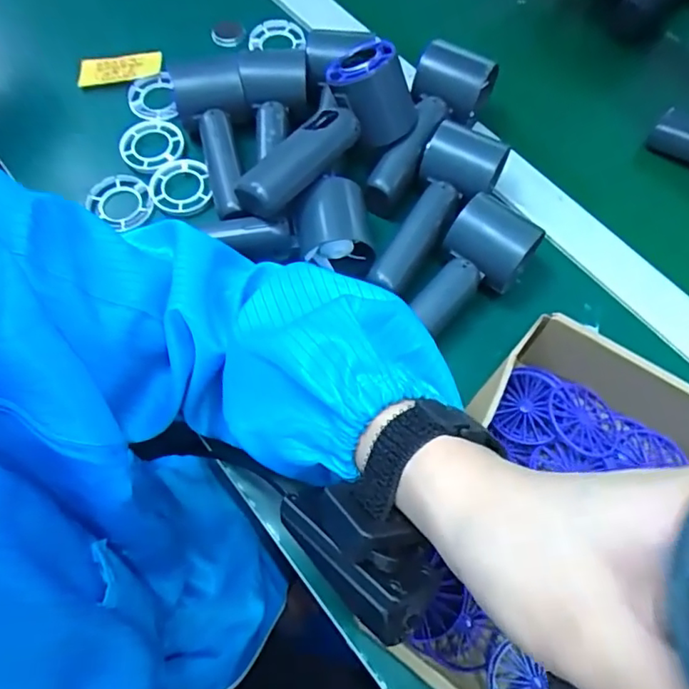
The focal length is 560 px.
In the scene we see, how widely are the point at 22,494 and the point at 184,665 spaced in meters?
0.24

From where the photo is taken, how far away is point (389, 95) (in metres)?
0.39

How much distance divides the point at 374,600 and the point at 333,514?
0.04m

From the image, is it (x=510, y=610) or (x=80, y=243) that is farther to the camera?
(x=80, y=243)

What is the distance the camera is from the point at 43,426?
22.3 centimetres

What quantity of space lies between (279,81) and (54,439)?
0.33 metres

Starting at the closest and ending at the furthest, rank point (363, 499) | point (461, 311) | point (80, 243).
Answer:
point (363, 499) < point (80, 243) < point (461, 311)

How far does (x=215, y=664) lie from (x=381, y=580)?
27.4 centimetres

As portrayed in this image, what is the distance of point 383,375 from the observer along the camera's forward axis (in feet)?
0.77

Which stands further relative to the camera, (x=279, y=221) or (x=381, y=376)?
(x=279, y=221)

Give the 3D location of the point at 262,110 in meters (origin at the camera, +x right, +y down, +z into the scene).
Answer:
(-0.063, -0.178, 0.428)

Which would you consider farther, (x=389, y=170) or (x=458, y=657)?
(x=389, y=170)

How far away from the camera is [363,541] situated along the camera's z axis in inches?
8.20

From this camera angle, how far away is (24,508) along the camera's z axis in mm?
231

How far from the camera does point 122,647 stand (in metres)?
0.27

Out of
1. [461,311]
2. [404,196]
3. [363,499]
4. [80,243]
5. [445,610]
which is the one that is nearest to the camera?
[363,499]

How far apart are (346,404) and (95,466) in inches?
4.36

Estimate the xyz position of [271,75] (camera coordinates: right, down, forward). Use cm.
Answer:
(-5.7, -21.0, 43.7)

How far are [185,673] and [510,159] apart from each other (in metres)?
0.46

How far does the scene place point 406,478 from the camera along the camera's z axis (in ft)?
0.68

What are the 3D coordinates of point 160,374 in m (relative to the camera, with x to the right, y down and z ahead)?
(-0.100, 0.017, 0.306)

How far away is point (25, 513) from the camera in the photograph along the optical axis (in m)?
0.23

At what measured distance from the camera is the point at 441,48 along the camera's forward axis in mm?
442
